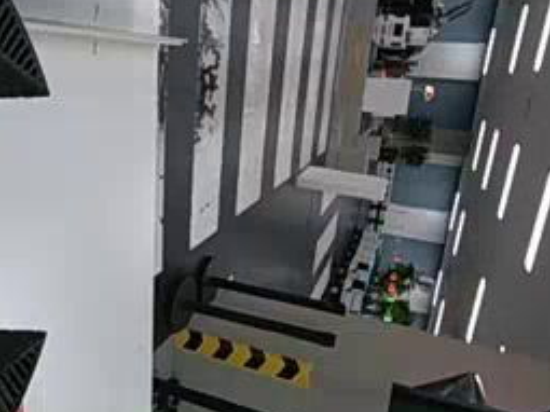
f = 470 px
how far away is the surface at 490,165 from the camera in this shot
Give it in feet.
The surface at 490,165 sits about 32.8 ft away.
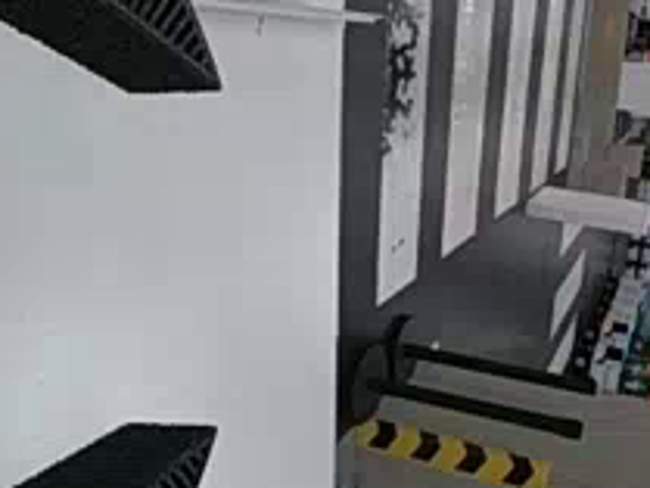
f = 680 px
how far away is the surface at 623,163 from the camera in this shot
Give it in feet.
The surface at 623,163 sits about 25.4 ft away.
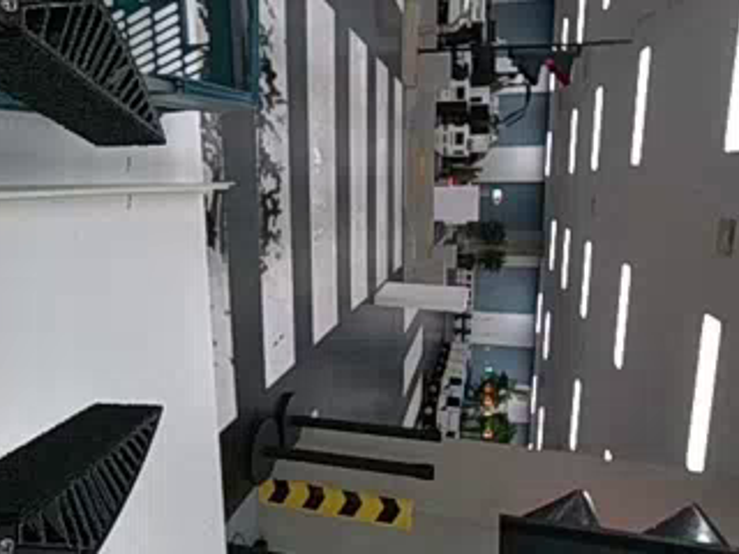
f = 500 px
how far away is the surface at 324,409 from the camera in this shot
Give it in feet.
The surface at 324,409 sits about 11.9 ft away.
